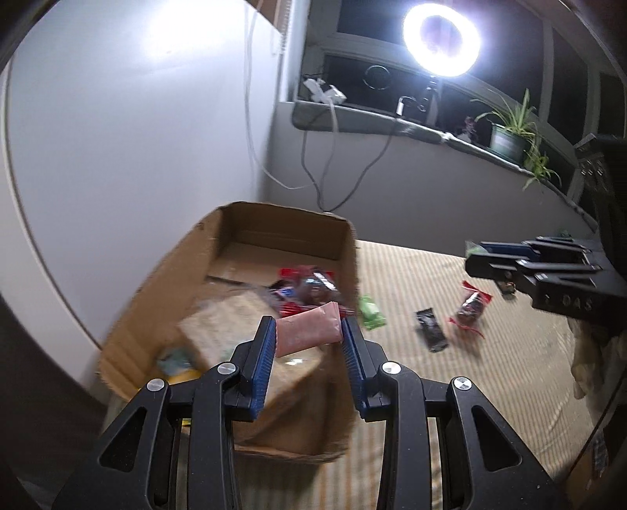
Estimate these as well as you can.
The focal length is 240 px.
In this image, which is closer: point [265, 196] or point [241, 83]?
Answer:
Point [241, 83]
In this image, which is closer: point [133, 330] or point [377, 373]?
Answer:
Point [377, 373]
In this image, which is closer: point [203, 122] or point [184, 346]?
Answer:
Point [184, 346]
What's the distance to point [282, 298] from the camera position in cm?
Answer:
About 22.1 cm
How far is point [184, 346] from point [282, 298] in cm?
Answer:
About 9.9 cm
